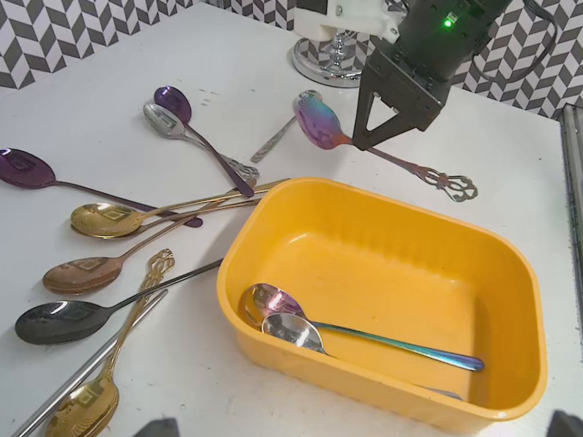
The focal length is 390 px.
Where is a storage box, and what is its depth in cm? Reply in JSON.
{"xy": [386, 269], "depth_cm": 38.4}
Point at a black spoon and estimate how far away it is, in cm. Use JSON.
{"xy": [58, 321], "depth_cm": 28.5}
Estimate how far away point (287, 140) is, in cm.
50.6
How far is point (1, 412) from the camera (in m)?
0.26
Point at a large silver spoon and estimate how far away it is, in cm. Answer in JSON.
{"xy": [162, 119], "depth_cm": 47.0}
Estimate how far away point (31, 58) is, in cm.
50.2
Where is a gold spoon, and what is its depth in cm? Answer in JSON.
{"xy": [85, 413], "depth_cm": 25.2}
